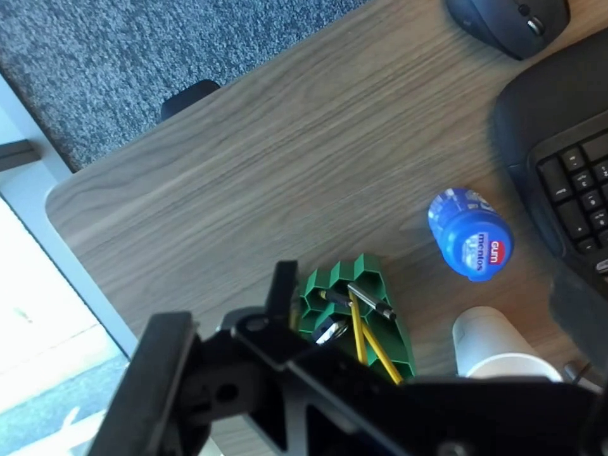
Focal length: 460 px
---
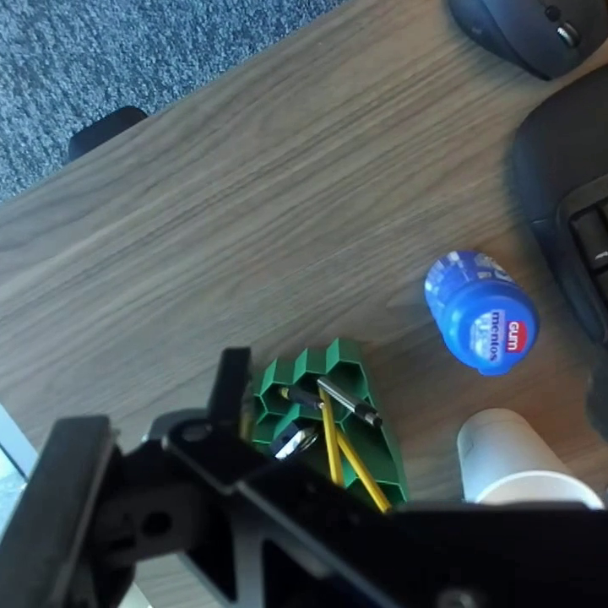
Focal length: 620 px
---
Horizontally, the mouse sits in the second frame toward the right.
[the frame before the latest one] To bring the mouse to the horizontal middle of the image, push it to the left.
